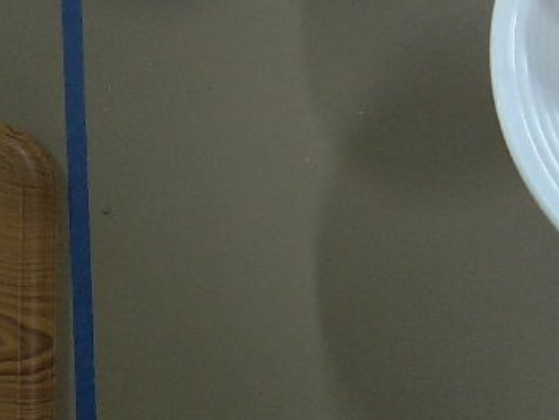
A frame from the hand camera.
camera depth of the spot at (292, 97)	37.6 cm
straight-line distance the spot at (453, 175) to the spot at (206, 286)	13.8 cm
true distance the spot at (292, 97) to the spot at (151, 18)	8.1 cm
